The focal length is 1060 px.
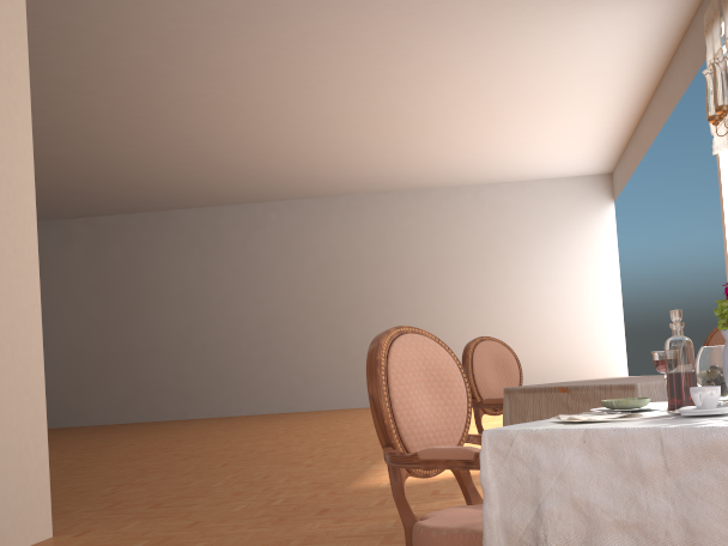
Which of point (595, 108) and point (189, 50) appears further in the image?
point (595, 108)

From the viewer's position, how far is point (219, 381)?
20.2 meters

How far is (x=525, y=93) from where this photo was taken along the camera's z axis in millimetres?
13073

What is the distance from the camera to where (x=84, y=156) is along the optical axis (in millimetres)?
15191

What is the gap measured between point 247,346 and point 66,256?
3.97 meters

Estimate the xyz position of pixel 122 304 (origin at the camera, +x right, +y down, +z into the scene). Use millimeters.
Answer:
(-4606, 612, 20576)

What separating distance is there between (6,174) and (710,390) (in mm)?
4525

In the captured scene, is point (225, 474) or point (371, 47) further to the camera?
point (371, 47)

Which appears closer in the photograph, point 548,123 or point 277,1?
point 277,1

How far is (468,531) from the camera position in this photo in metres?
2.46

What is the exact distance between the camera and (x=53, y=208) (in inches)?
770

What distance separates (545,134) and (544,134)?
0.02 meters

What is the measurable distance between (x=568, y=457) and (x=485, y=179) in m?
17.3

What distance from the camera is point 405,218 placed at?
19.9 meters

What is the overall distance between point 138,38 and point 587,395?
7008 mm

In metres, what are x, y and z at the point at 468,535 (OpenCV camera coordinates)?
(0.24, 0.61, 2.45)

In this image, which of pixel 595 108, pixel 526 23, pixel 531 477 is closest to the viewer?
pixel 531 477

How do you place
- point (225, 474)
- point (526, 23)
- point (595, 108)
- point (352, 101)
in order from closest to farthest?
point (225, 474) < point (526, 23) < point (352, 101) < point (595, 108)

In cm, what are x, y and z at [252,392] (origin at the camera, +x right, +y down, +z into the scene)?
(-210, 225, 2009)

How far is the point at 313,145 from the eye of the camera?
15.4 m

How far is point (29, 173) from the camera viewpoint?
6.02 meters

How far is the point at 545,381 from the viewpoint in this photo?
63.3 ft

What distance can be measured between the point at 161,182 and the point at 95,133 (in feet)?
12.4
